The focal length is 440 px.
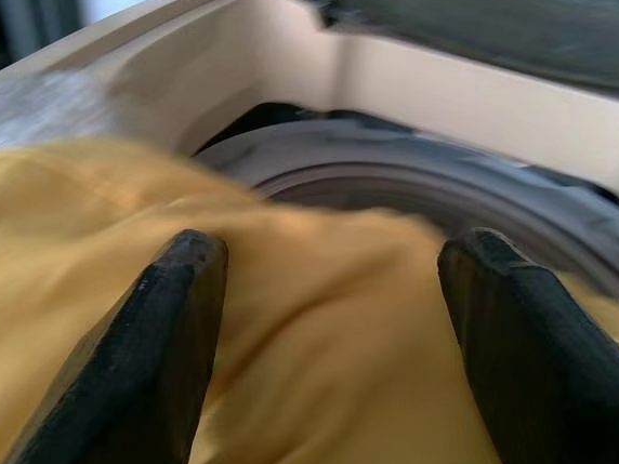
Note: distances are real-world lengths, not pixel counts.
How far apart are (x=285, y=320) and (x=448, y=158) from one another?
0.358 m

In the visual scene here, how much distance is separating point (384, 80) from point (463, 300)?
322 mm

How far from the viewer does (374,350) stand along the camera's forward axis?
0.298 ft

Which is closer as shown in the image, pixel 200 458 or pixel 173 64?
pixel 200 458

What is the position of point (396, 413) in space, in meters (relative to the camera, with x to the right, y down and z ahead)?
(0.016, 0.034, 0.084)

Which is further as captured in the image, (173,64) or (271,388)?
(173,64)

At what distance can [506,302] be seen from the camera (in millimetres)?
71

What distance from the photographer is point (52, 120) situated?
0.159m

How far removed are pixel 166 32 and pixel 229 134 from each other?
12.1cm

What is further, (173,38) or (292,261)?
(173,38)

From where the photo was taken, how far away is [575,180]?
0.378 metres

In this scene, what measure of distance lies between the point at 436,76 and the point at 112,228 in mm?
323

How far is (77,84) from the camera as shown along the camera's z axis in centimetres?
18.0

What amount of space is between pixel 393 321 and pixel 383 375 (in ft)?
0.039

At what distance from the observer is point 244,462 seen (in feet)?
0.267

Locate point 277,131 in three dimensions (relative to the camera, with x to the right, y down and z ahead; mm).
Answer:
(-30, -96, 416)

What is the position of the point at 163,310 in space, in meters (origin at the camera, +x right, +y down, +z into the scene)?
(-0.022, 0.012, 0.067)

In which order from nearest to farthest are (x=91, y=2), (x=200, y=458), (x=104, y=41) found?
(x=200, y=458) → (x=104, y=41) → (x=91, y=2)

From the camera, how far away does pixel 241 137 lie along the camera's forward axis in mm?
394

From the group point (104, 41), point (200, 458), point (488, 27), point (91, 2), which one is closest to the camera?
point (200, 458)

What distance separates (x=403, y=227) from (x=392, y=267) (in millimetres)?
15

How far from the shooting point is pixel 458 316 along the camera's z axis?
0.093 m

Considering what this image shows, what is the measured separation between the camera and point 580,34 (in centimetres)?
30.4
